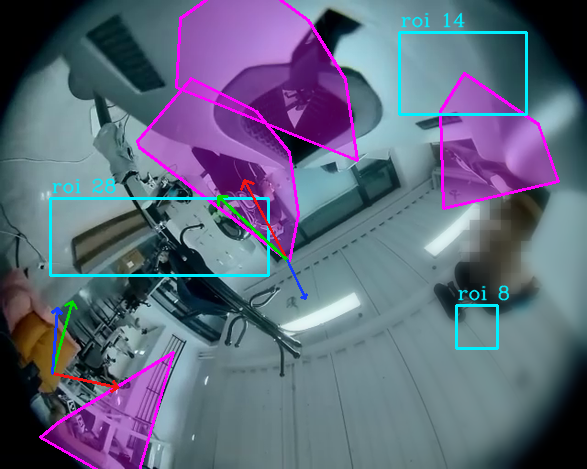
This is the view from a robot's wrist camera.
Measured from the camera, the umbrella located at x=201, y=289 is 0.40 metres away.
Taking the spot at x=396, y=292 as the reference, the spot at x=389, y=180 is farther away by 1.42 metres.
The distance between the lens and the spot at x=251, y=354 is 1.94 metres.
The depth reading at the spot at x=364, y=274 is 2.15 metres.
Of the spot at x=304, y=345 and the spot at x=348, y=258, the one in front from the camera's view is the spot at x=304, y=345.
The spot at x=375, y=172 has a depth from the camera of 2.89 metres.
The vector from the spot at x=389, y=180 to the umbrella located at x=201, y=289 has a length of 4.05 metres.
